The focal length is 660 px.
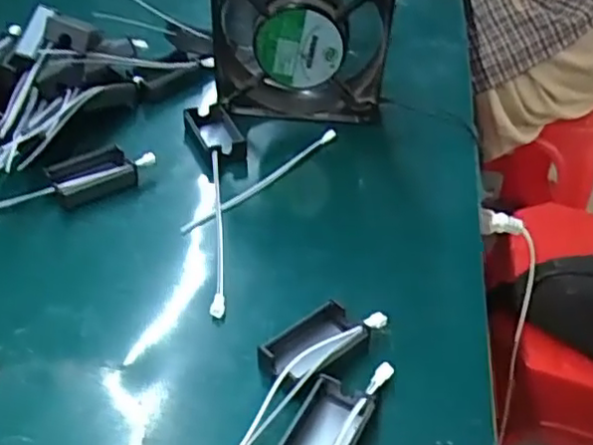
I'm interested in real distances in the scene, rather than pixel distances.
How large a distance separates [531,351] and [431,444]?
379 millimetres

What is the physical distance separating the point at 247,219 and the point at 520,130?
2.534 ft

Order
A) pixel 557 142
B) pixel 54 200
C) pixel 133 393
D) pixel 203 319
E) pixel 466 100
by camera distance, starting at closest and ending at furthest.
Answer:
1. pixel 133 393
2. pixel 203 319
3. pixel 54 200
4. pixel 466 100
5. pixel 557 142

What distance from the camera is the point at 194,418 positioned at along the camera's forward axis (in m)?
0.30

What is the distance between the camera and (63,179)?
16.47 inches

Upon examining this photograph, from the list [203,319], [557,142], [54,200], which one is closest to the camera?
[203,319]

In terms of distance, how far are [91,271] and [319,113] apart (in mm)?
214

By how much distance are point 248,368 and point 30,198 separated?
0.595 ft

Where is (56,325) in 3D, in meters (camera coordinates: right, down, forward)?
(-0.126, 0.054, 0.341)

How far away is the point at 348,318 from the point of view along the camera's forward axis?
13.47 inches

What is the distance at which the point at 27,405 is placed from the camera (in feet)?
1.00

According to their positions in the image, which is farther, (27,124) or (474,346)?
(27,124)

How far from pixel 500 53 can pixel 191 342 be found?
79.6 centimetres

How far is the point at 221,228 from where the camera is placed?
1.328ft

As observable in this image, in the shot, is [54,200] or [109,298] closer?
[109,298]

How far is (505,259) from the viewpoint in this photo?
2.389 feet

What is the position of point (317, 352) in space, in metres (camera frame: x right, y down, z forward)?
(0.010, 0.064, 0.319)

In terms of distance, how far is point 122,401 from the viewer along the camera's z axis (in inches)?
12.12

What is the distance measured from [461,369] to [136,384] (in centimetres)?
16.1

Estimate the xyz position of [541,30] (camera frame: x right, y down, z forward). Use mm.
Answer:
(349, -272, 958)

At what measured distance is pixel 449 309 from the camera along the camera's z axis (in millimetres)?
350

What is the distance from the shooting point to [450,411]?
310mm

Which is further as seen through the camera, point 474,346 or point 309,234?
point 309,234
